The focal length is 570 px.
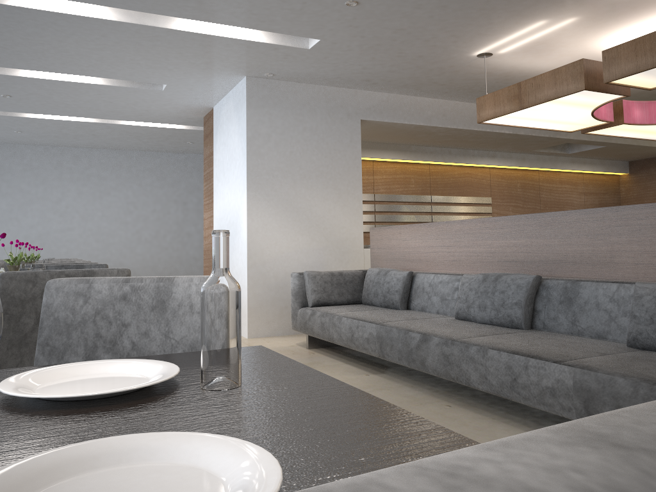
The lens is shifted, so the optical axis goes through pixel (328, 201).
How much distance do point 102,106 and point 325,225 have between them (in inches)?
118

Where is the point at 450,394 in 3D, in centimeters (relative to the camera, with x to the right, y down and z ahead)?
(67, 106, 312)

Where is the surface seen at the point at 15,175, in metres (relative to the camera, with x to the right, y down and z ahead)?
(-4.73, -0.40, 8.58)

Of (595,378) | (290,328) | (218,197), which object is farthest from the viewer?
(218,197)

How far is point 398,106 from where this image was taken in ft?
20.4

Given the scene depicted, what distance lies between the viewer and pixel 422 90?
6078mm

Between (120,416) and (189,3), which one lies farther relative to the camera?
(189,3)

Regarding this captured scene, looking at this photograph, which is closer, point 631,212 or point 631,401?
point 631,401

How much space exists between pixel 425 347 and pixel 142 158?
743 centimetres

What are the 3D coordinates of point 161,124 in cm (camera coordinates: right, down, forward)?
(-225, -104, 764)

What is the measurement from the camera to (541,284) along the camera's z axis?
10.5ft

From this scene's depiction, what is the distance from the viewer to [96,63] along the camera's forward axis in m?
5.05

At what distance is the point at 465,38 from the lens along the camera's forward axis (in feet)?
15.1

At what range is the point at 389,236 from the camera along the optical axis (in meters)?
5.00

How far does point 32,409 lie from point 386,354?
2.97 metres

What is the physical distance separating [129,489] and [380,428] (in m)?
0.23

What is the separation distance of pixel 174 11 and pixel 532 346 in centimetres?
316

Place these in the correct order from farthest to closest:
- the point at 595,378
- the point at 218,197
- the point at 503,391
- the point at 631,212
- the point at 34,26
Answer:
the point at 218,197, the point at 34,26, the point at 631,212, the point at 503,391, the point at 595,378

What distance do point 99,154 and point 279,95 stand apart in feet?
15.6

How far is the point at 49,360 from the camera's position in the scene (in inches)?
41.7

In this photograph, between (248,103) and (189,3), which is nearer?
(189,3)

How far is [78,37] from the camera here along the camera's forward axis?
4.43 m

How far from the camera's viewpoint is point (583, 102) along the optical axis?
4361 millimetres
